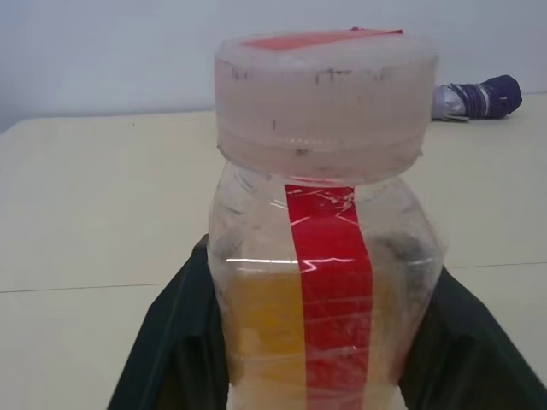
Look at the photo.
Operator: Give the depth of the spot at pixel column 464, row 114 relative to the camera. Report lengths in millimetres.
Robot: Close to 459 mm.
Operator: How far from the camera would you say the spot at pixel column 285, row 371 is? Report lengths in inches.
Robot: It's 2.6 in away.
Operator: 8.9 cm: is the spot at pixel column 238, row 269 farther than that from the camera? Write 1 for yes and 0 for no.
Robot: 0
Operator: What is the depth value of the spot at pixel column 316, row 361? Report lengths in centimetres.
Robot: Approximately 6.4 cm.
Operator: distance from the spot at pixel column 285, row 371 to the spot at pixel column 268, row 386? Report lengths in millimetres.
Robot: roughly 6 mm
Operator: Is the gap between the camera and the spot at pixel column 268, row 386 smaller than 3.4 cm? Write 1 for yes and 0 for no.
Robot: 0
